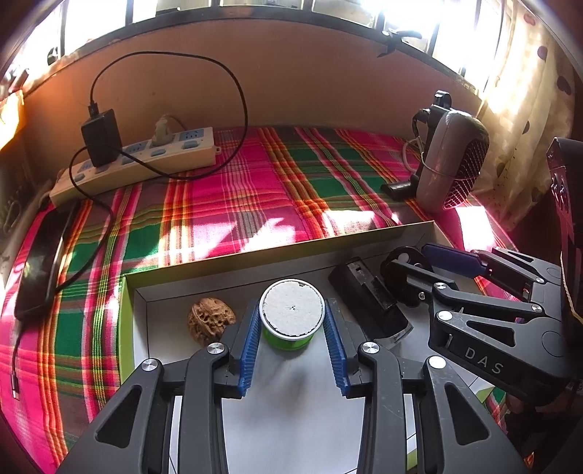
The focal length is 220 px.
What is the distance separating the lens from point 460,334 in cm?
6.9

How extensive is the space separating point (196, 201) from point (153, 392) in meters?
0.182

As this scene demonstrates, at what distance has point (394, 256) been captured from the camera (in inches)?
6.23

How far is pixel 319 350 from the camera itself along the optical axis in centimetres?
12.8

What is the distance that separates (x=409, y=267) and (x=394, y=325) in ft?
0.124

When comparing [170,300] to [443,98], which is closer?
[170,300]

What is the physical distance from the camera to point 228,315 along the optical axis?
4.53 inches

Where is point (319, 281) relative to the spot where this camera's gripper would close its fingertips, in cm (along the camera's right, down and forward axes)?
(2.0, -1.1, 2.8)

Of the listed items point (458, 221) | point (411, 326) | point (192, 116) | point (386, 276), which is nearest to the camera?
point (411, 326)

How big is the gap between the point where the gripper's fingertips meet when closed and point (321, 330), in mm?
27

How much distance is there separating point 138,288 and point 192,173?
16.4cm

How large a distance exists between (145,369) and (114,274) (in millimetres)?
122

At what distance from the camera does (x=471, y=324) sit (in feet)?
0.238

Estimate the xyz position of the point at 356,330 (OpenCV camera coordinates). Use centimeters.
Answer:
(2.8, 3.6, 9.1)

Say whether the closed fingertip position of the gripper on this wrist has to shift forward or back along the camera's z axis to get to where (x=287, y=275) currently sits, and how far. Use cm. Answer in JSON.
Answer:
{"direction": "forward", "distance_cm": 2.5}

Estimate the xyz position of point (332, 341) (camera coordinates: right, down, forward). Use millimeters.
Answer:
(18, 41, 92)

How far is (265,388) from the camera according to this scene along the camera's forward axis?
4.33 inches

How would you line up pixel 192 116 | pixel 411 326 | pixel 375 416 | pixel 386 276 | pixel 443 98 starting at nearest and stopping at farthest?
1. pixel 375 416
2. pixel 411 326
3. pixel 386 276
4. pixel 443 98
5. pixel 192 116

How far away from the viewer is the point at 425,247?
16.2cm

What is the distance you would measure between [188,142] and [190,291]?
0.188m

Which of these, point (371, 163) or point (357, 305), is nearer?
point (357, 305)

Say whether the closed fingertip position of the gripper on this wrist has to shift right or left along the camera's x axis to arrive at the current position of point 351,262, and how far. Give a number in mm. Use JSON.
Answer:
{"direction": "right", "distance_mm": 41}

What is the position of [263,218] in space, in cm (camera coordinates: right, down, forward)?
(-2.5, -2.6, 19.6)

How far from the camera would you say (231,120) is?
318 mm

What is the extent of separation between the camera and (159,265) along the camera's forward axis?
15.1 centimetres

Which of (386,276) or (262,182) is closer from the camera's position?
(386,276)

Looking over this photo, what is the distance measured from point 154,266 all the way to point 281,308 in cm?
10.9
